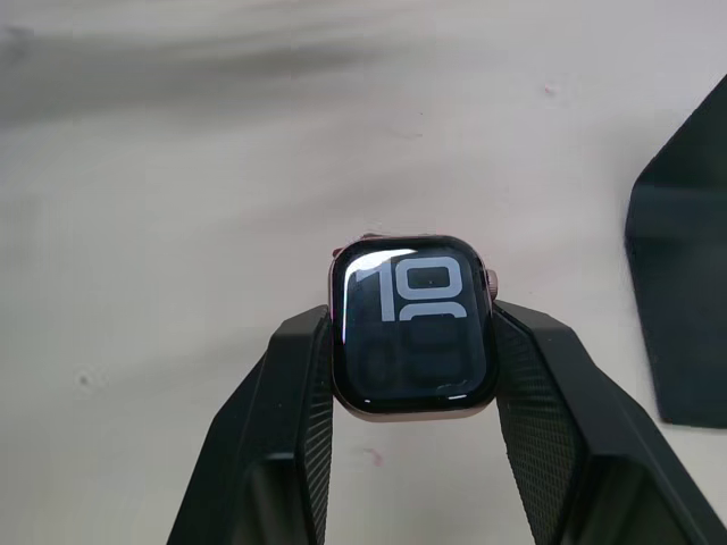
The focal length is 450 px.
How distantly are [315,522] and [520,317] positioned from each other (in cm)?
5.1

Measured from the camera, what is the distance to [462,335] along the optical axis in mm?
90

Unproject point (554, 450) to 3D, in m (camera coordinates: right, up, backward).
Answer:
(0.028, -0.027, -0.064)

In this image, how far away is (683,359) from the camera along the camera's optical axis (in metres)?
0.182

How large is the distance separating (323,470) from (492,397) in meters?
0.037

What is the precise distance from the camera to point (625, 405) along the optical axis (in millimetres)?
61

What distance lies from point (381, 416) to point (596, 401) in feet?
0.131

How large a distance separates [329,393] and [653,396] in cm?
15.8

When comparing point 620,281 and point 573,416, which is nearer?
point 573,416

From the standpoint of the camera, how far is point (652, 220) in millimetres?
208

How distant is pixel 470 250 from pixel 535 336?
0.105 ft

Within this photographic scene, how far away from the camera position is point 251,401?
65 millimetres

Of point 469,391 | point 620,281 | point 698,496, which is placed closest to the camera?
point 698,496

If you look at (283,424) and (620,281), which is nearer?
(283,424)

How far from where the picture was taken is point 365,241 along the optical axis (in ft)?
0.338

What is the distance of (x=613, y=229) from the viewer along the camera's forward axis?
221 mm

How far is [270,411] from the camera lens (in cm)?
6.3

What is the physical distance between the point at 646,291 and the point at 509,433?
0.501 feet

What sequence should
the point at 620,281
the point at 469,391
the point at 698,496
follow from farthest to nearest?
the point at 620,281 → the point at 469,391 → the point at 698,496

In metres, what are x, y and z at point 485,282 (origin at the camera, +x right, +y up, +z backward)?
(0.027, -0.003, -0.098)

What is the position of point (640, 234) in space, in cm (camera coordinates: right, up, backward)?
(13.2, 1.5, -20.9)

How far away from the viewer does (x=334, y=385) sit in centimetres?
8.8

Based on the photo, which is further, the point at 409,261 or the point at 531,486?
the point at 409,261
